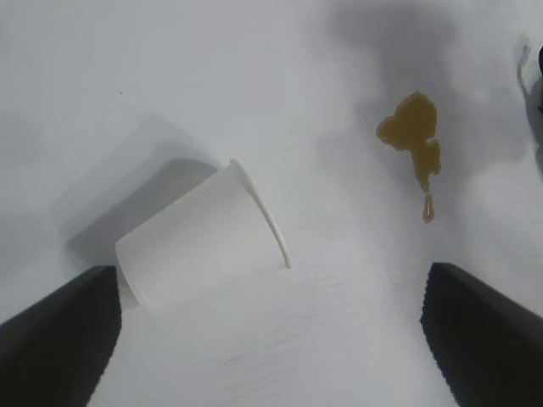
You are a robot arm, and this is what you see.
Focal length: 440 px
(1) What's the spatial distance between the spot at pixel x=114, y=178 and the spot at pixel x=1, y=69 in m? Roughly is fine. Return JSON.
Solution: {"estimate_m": 0.08}
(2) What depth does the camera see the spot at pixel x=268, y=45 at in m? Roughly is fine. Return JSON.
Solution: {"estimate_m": 0.28}
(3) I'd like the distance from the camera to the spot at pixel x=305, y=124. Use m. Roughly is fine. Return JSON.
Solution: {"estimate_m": 0.29}
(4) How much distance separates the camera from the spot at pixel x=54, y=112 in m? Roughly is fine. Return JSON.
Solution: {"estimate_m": 0.24}
